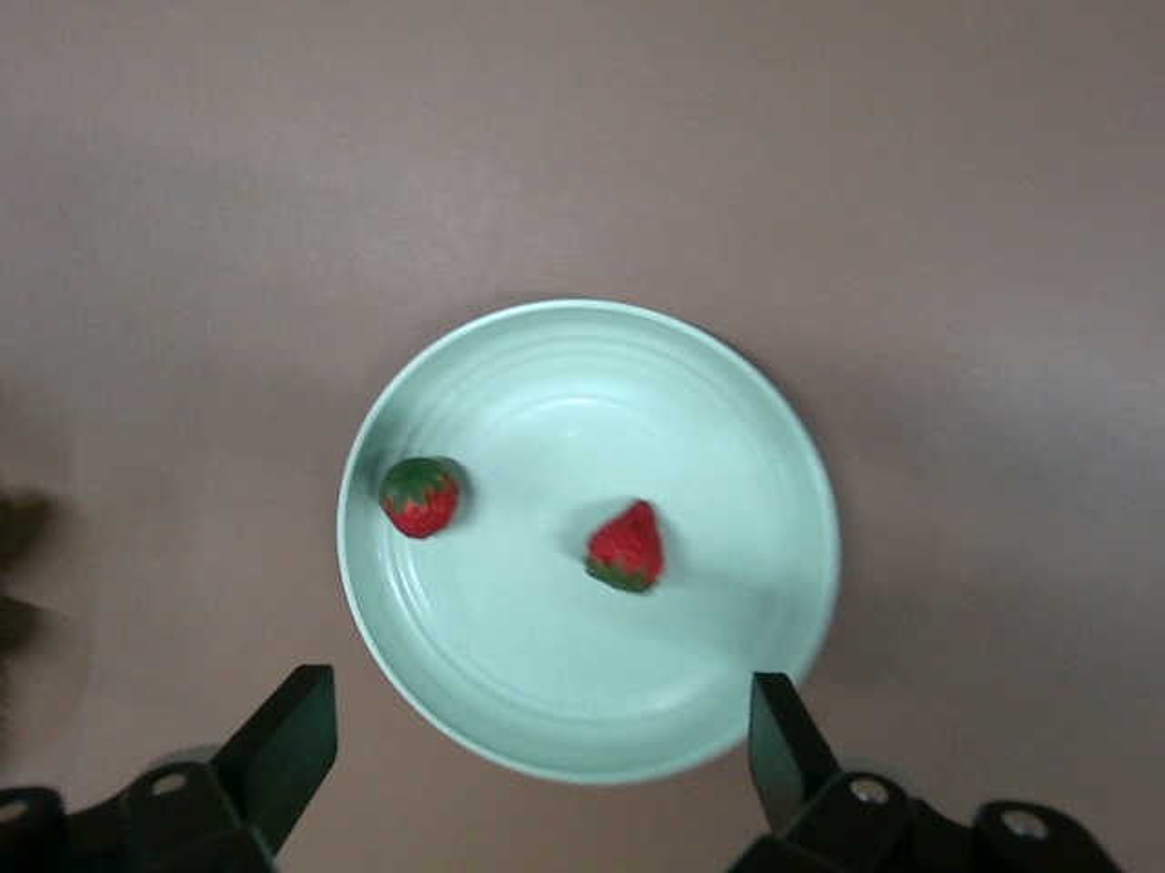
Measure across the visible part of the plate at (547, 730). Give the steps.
Real size ≈ 19.9 cm
Edges: (417, 709), (757, 370)
Size in the image = sqrt((757 - 417)^2 + (709 - 370)^2) = 480 px
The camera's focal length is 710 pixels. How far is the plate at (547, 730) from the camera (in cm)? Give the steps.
Distance = focal length * real size / size in the image = 710 * 19.9 / 480 = 29.4 cm
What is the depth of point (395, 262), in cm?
29.4
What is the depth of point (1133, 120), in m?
0.250
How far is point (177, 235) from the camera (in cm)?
30.4
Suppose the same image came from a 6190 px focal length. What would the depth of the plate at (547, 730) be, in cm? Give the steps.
Distance = focal length * real size / size in the image = 6190 * 19.9 / 480 = 256.6 cm
